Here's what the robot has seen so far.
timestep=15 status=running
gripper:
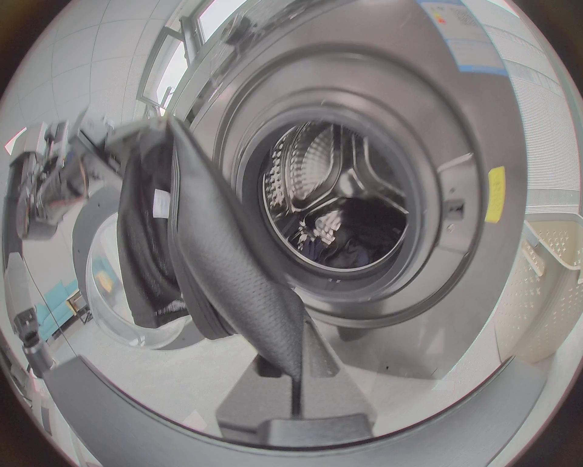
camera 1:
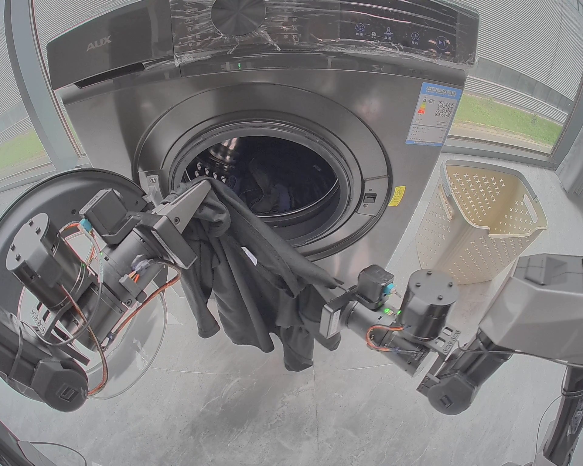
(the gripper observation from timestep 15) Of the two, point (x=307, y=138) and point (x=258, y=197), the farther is point (x=307, y=138).
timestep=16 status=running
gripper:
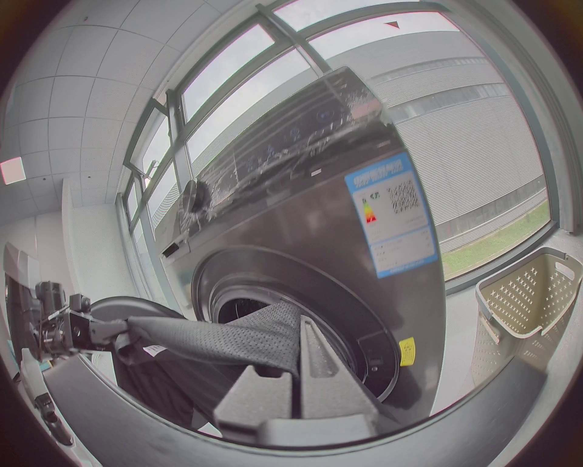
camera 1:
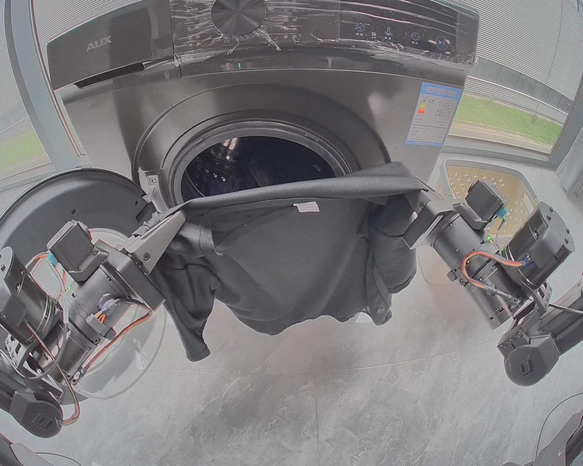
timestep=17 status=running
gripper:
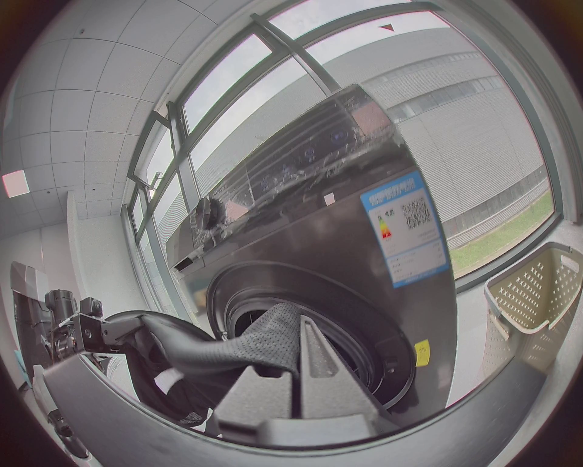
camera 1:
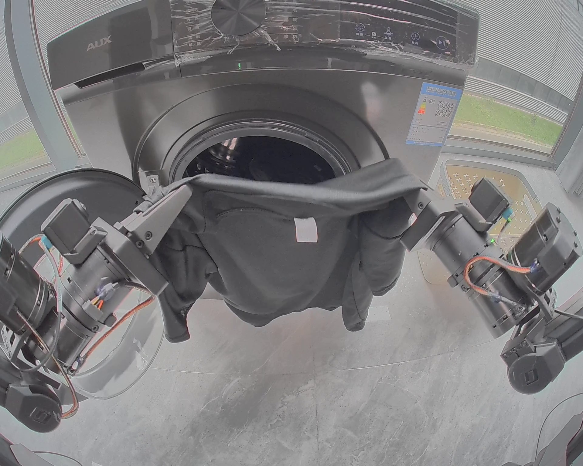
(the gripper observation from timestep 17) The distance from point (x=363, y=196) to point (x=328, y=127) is 8.4 cm.
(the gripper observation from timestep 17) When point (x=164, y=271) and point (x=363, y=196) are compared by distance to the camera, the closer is point (x=363, y=196).
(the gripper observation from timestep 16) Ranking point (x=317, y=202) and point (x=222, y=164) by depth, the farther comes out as point (x=222, y=164).
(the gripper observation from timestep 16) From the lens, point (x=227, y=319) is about 31.9 cm away.
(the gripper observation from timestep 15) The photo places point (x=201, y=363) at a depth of 48.0 cm.
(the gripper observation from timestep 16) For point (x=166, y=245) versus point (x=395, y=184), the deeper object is point (x=166, y=245).
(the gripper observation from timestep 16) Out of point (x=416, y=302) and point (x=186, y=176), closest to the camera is point (x=416, y=302).
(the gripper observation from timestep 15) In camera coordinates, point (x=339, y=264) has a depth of 35.9 cm.
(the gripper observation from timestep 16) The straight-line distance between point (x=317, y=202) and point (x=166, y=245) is 38.2 cm.
